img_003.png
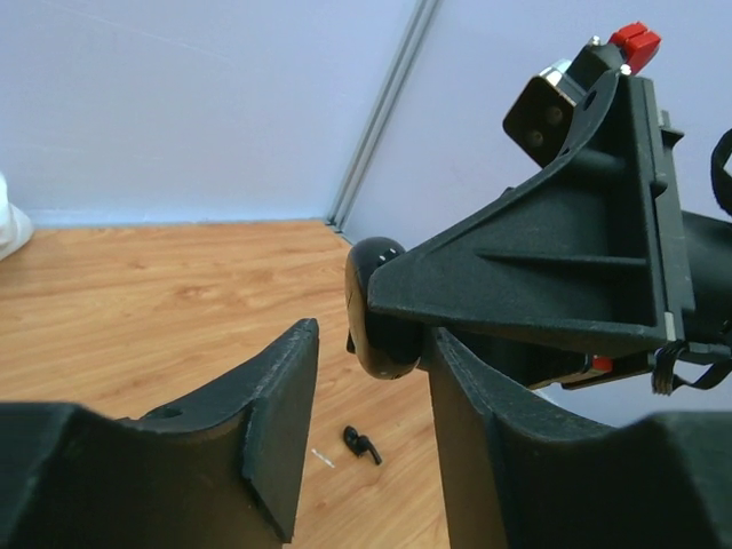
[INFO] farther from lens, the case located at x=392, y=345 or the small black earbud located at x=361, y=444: the small black earbud
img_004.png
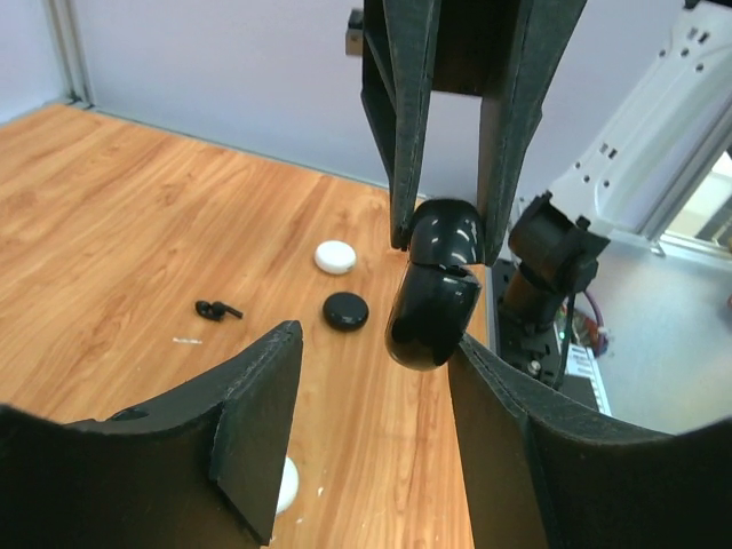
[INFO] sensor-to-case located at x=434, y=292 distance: 110mm
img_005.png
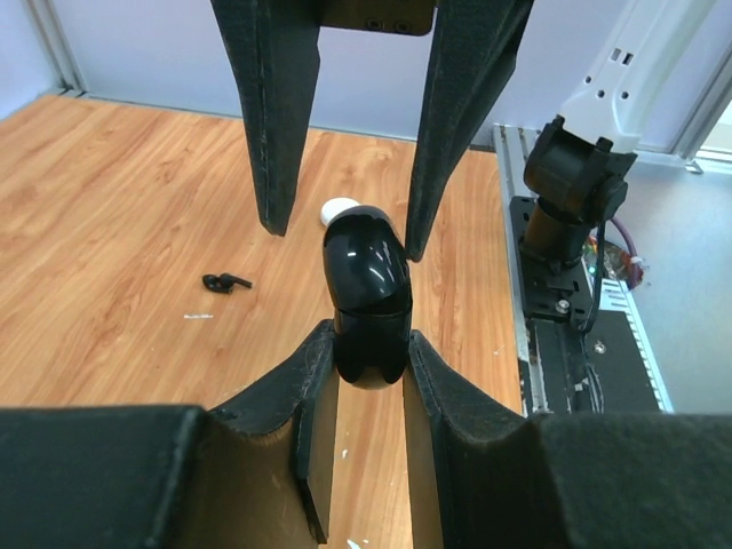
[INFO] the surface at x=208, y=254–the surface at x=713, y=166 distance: 744mm
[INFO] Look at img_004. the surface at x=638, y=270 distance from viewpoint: 679mm
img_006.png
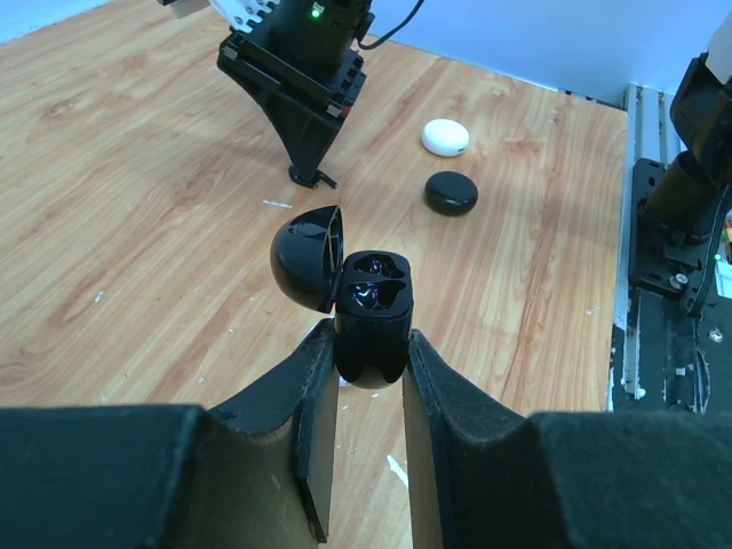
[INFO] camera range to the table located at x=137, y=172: 398mm
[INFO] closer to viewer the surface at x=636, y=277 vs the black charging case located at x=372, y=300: the black charging case located at x=372, y=300
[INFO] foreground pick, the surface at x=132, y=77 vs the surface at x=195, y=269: the surface at x=195, y=269
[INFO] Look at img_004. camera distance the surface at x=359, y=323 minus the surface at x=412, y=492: 110mm
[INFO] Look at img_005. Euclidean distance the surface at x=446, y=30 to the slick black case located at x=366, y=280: 61mm
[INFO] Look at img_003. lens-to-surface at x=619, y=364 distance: 153mm
